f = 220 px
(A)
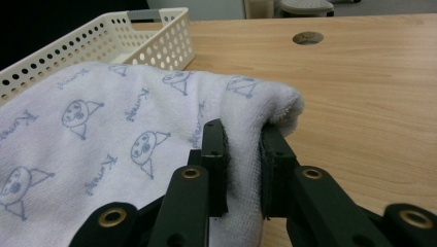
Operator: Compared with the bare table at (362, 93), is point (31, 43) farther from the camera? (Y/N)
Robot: Y
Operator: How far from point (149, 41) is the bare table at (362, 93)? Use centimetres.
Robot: 26.9 cm
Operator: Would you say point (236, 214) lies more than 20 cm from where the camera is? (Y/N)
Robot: N
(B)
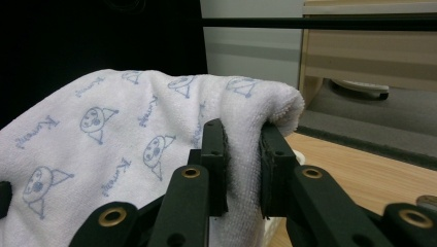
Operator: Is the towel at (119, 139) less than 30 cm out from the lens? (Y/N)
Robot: Y
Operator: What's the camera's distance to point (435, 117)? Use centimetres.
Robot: 139.3 cm
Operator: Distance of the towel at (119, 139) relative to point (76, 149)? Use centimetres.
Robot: 2.7 cm
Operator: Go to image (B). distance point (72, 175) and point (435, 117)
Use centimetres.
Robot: 192.1 cm
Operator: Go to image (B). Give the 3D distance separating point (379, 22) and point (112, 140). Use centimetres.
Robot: 106.4 cm
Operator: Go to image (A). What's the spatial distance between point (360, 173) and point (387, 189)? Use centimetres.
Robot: 2.1 cm
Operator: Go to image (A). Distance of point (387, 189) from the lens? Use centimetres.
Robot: 17.9 cm
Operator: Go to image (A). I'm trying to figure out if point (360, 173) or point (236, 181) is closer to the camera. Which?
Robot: Point (236, 181)
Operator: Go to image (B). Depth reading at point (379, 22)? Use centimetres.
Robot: 85.0 cm
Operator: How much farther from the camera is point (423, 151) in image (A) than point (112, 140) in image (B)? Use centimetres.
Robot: 5.5 cm
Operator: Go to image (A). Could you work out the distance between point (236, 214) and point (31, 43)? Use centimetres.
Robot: 125.7 cm
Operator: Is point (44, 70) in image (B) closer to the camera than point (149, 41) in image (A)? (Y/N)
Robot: N
